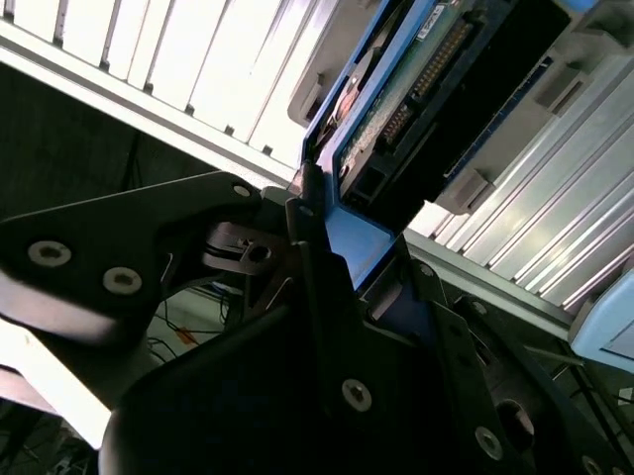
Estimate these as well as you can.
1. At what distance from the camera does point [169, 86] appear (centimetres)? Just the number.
35.1
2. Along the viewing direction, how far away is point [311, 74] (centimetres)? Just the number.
33.4
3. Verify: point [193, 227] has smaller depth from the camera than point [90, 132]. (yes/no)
Yes.
